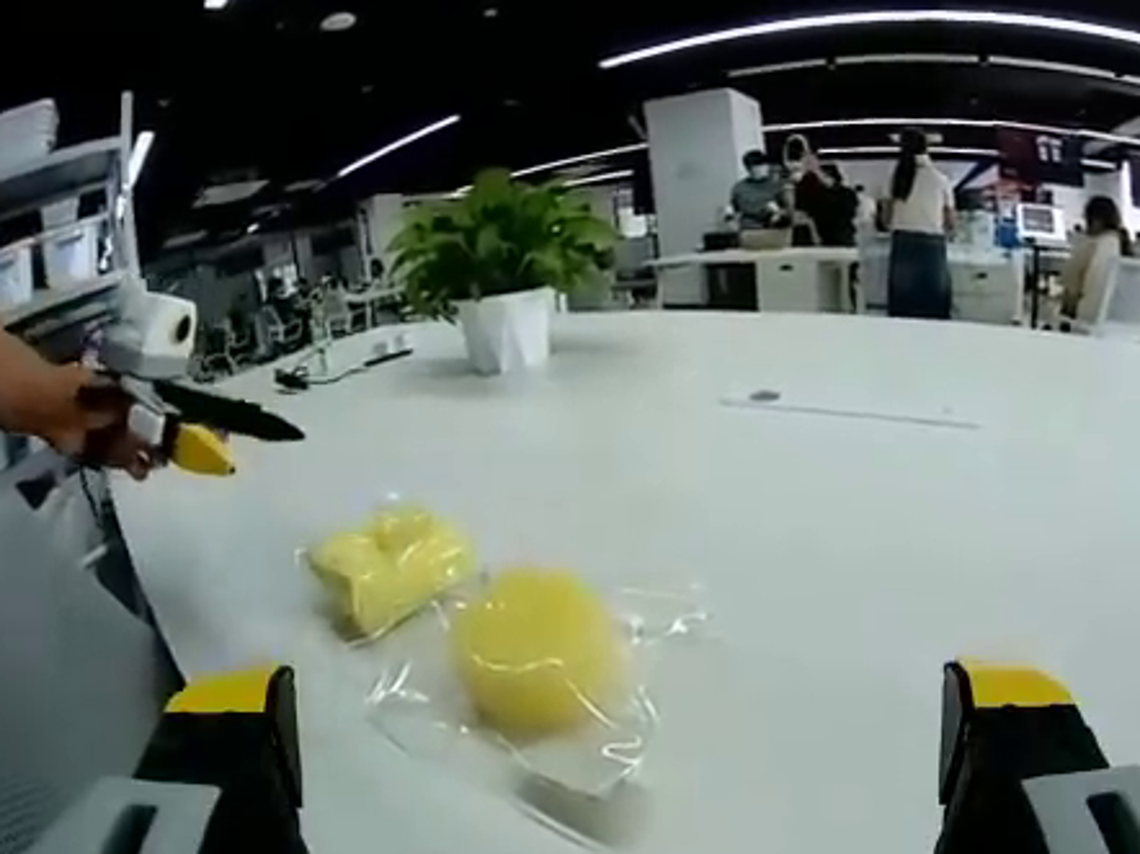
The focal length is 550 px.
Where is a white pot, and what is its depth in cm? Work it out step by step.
Position in the image: (504, 328)
Edges: (466, 341), (547, 326)
Size in the image = √((547 - 466)² + (341 - 326)²) = 82 px
Real size ≈ 13.5 cm
Distance from the camera = focal length × real size / size in the image = 550 × 13.5 / 82 = 90.5 cm
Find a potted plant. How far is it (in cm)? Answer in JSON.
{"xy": [481, 261], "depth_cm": 78.6}
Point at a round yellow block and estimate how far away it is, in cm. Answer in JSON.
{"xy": [540, 648], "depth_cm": 21.4}
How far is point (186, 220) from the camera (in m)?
4.194
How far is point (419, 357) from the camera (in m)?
1.182
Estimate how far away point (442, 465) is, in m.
0.529
